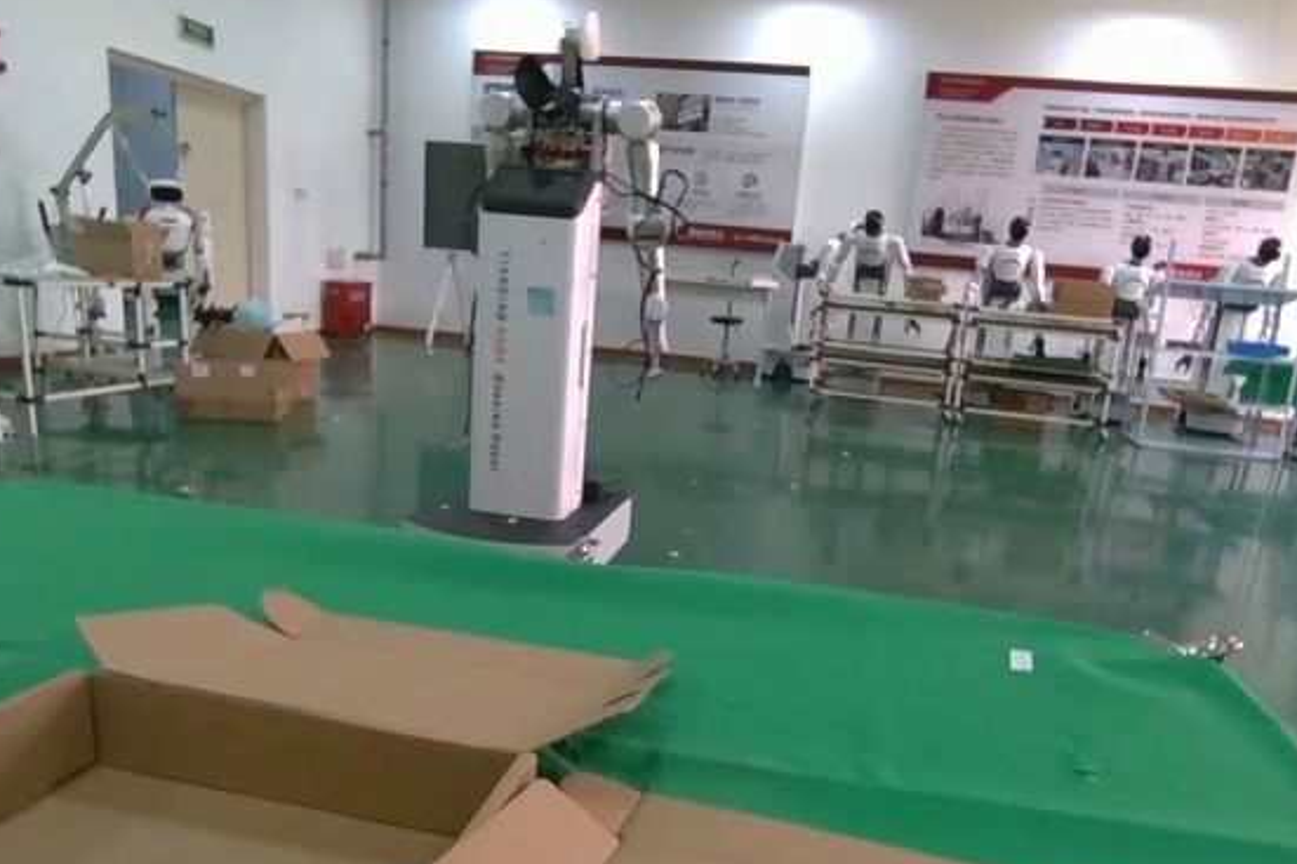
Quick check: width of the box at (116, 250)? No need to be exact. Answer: 0.3m.
